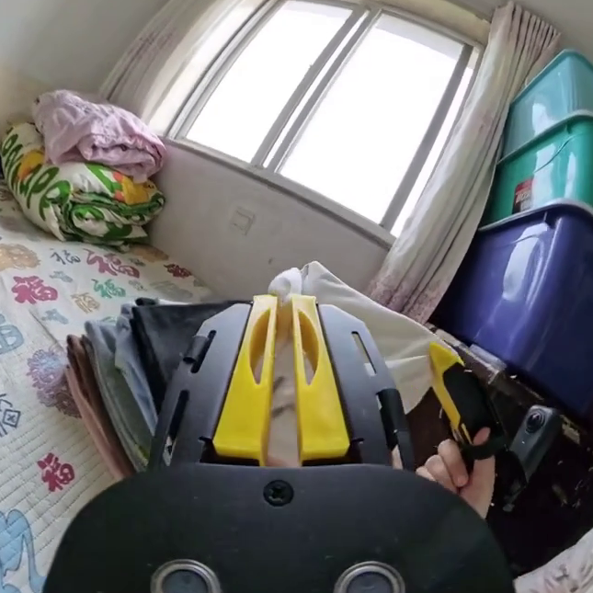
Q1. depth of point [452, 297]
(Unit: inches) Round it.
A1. 40 in

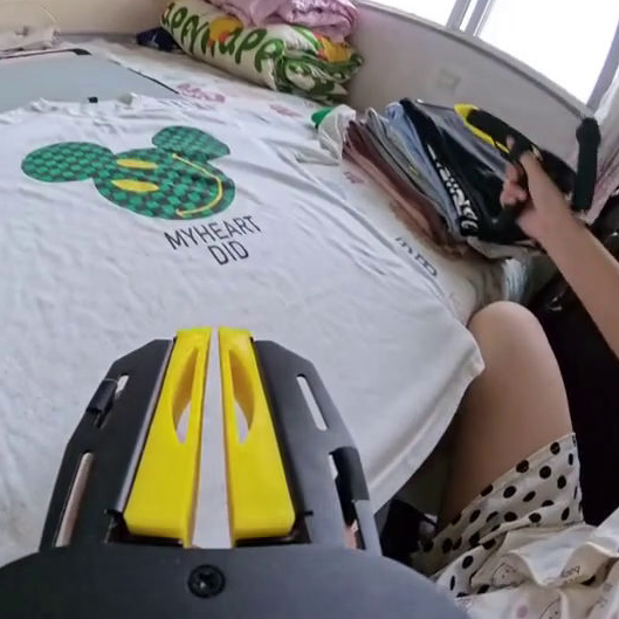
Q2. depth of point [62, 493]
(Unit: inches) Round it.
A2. 2 in

